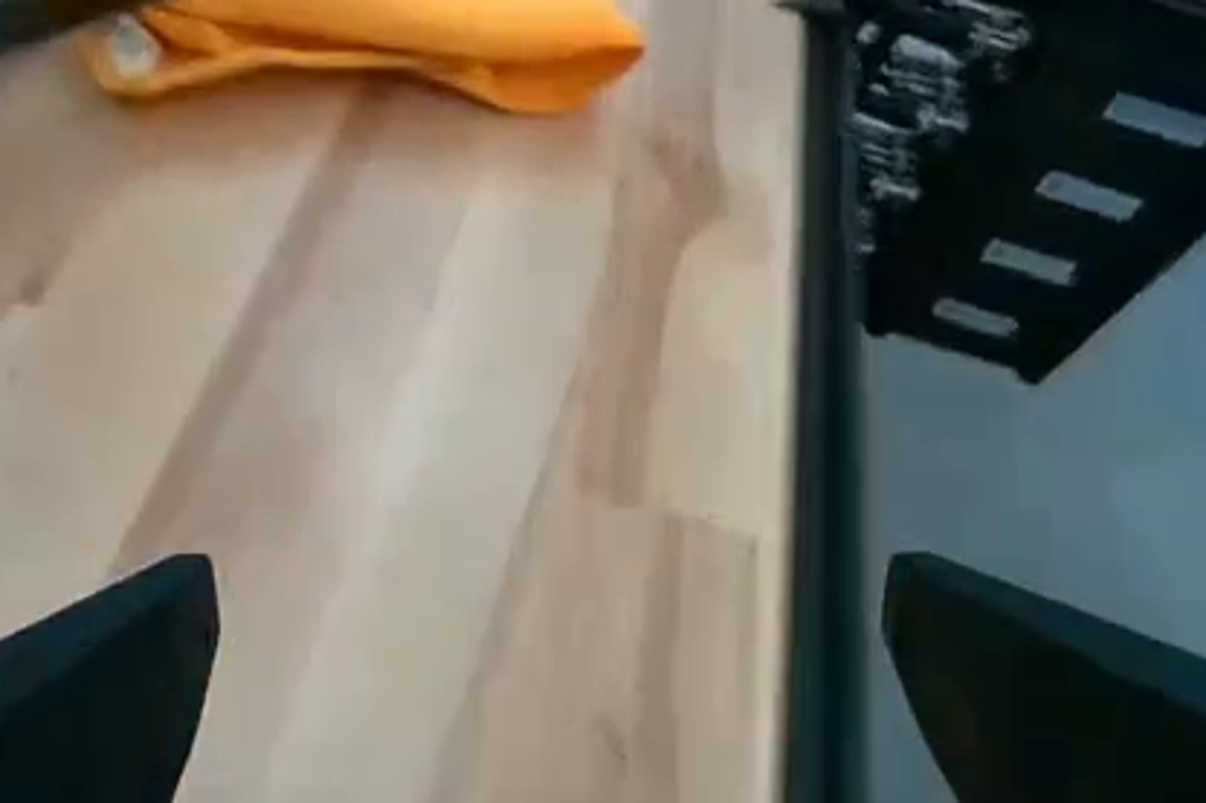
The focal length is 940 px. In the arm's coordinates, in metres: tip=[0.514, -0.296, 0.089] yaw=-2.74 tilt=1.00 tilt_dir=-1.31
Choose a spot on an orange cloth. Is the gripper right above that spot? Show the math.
Orange cloth: pixel (366, 10)
Going straight down, the gripper lands at: (431, 799)
Offset right in the image ≈ -0.031 m
Offset up in the image ≈ 0.204 m
Image right, in the arm's axes = (cos(yaw), sin(yaw)) = (cos(-2.74), sin(-2.74)) = (-0.920, -0.391)
Image up, in the arm's axes = (-sin(yaw), cos(yaw)) = (0.391, -0.920)
Move = offset right × image right + offset up × image up = -0.031 × (-0.920, -0.391) + 0.204 × (0.391, -0.920) = (0.108, -0.176) m
Goal = tip + move = (0.514, -0.296) + (0.108, -0.176) = (0.622, -0.472) m
Length of the move = √(0.108² + (-0.176)²) = 0.206 m
Lined up (within 0.02 m)? 0.206 ≥ 0.02, so no
